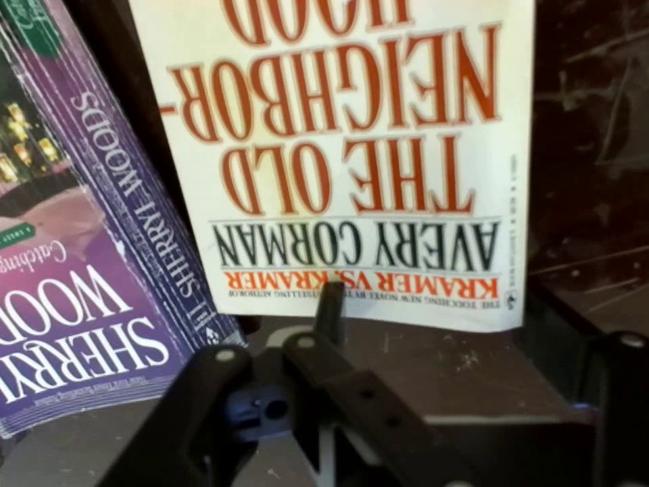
Query: Note to self: check how much farther pixel (x=452, y=266) is from the camera than pixel (x=381, y=410). Give it in inches. Round it.
Result: 2 inches
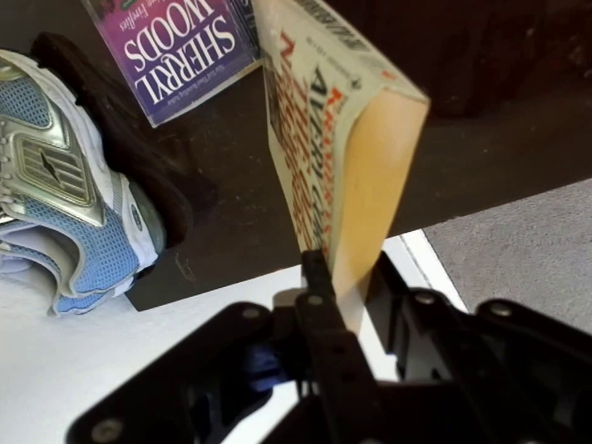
Query: Note to self: check how much farther pixel (x=197, y=17) is from the camera than pixel (x=459, y=324). Give it in inches. Round it.
Result: 6 inches
